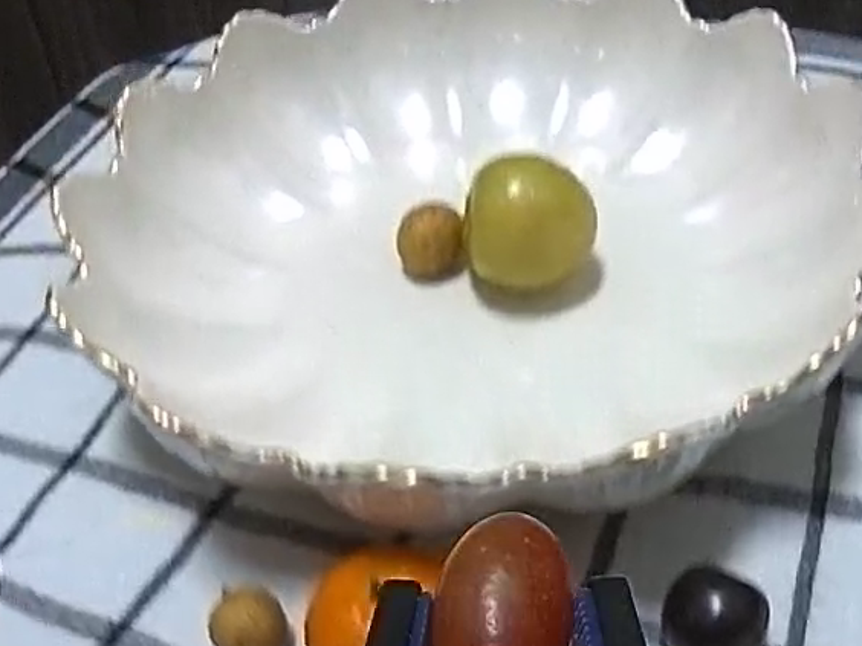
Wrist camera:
Q: If an object at the centre and the white scalloped bowl at (x=254, y=310) were listed from right to left, would the white scalloped bowl at (x=254, y=310) be listed before or after the centre object?
A: after
Q: If each half of the frame held a separate inventory, which half's inventory, left or right, would be missing the white scalloped bowl at (x=254, y=310)?
A: right
